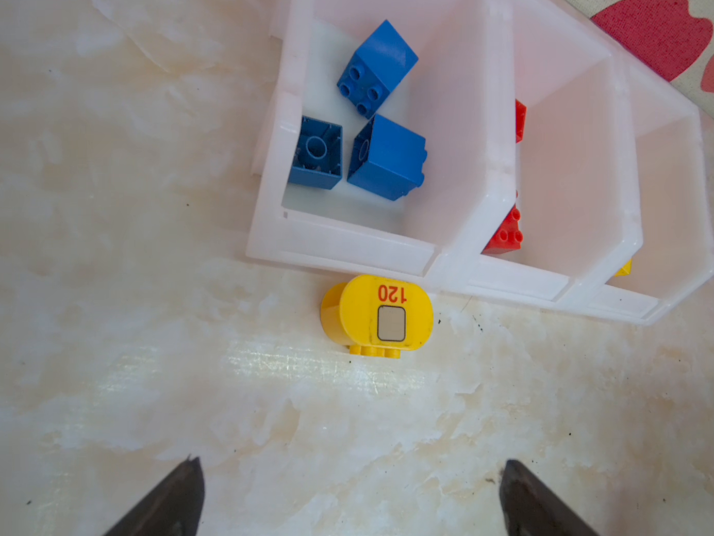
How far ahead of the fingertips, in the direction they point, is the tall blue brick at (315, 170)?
To be level with the tall blue brick at (315, 170), the gripper must still advance 15.2 cm.
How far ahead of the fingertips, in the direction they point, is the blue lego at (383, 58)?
To be level with the blue lego at (383, 58), the gripper must still advance 19.4 cm.
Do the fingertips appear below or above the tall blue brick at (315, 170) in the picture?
In the picture, the fingertips are below the tall blue brick at (315, 170).
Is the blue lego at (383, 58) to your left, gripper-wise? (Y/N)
N
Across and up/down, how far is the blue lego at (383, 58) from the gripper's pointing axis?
Aligning the claw with the blue lego at (383, 58) in gripper coordinates takes 2.4 cm to the right and 10.6 cm up.
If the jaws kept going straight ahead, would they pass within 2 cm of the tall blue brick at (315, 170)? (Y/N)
N
